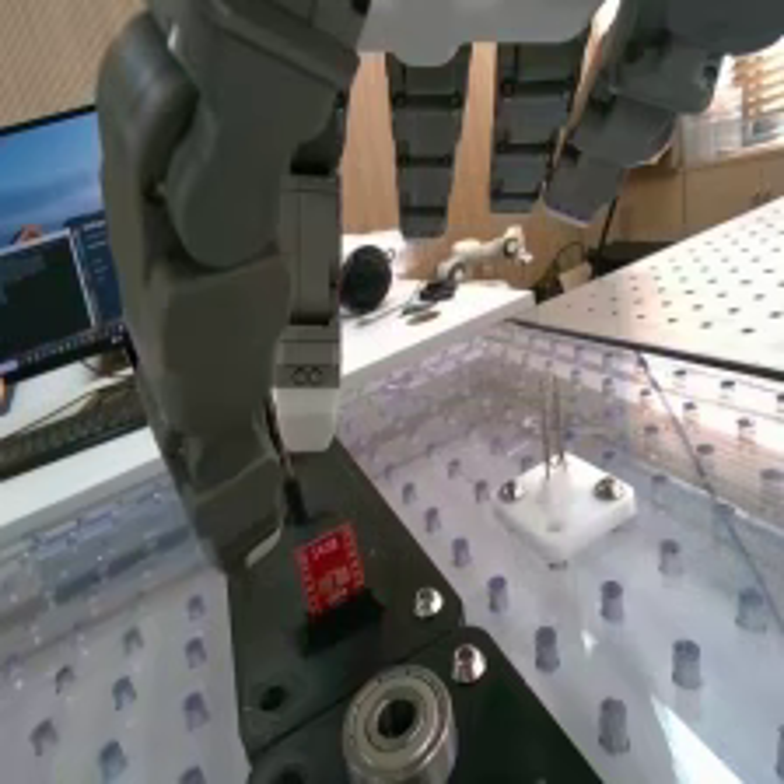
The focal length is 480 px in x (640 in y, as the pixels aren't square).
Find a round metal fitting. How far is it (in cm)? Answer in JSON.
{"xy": [400, 729], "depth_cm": 10.6}
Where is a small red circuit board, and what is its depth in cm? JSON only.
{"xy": [330, 565], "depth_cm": 15.3}
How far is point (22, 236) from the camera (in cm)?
85.0
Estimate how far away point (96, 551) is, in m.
0.267
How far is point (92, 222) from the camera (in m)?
0.872
